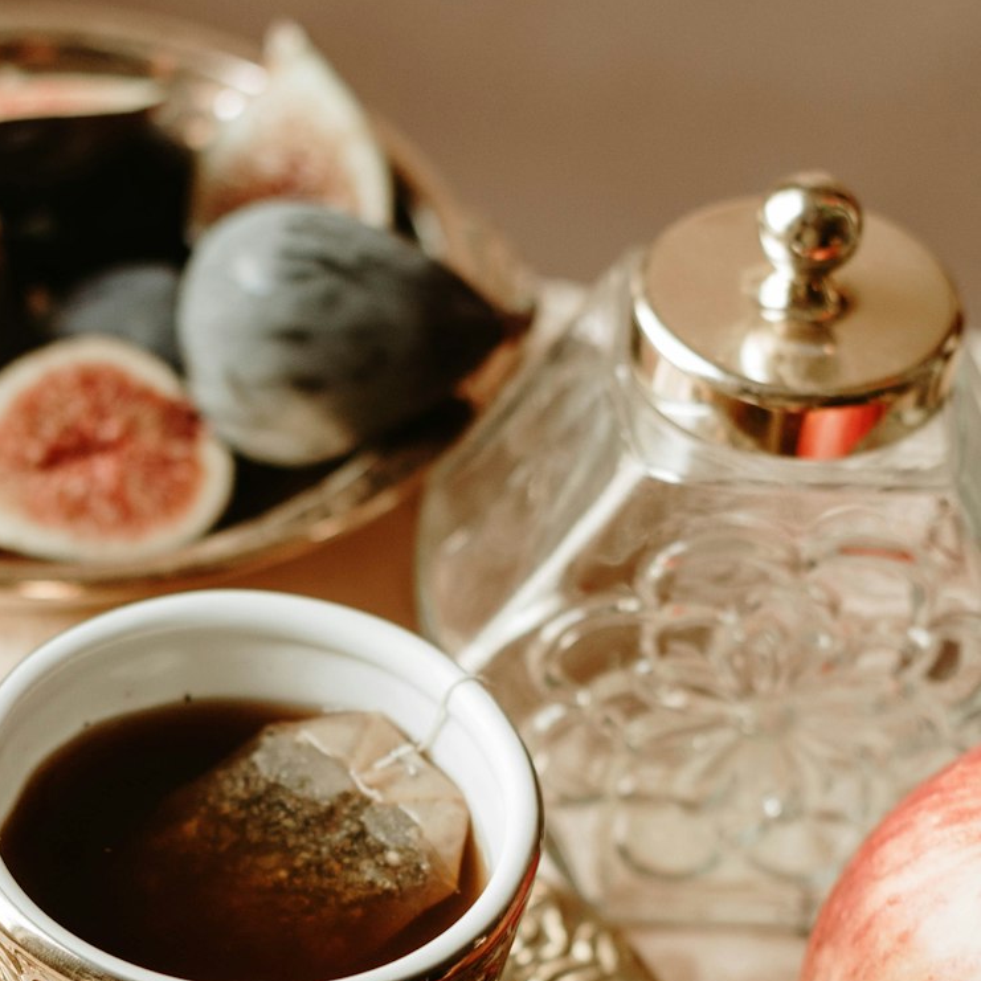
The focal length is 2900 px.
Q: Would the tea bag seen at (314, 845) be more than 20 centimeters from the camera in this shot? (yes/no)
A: yes
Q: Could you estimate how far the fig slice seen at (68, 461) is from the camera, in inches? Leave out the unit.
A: 19.2
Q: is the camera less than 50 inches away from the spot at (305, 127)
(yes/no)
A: yes
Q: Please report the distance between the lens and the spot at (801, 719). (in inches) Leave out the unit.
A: 17.8
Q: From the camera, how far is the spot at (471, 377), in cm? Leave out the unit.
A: 48.7
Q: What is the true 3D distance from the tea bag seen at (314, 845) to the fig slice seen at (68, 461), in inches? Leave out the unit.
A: 5.3
